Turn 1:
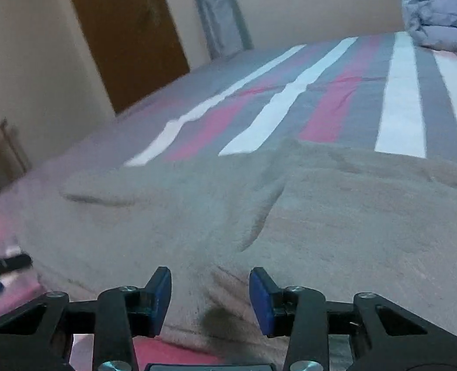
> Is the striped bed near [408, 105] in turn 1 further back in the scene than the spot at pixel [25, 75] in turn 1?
No
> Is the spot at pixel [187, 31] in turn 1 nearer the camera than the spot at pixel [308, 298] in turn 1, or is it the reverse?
spot at pixel [308, 298] in turn 1
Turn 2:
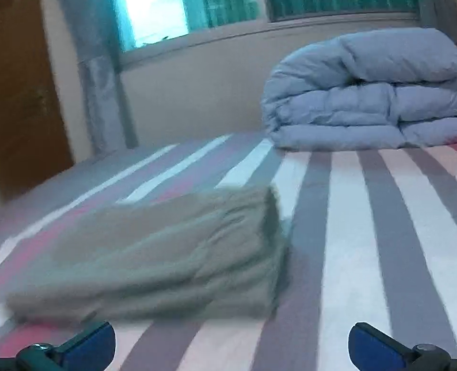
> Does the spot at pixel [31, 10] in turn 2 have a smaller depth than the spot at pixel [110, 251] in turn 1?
No
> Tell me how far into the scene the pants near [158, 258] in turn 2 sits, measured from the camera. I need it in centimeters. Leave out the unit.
32.4
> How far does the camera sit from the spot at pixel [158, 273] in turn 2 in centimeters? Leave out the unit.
29.8
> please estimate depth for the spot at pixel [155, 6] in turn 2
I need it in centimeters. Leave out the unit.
168.0
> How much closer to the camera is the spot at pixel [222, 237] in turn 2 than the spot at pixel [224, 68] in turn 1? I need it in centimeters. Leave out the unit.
72.6
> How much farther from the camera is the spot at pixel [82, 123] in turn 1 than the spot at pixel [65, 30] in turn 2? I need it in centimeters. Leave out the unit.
25.6
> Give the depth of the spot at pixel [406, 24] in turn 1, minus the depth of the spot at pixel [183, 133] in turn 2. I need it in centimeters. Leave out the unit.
-104.3
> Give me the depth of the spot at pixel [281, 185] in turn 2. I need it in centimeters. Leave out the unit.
58.4
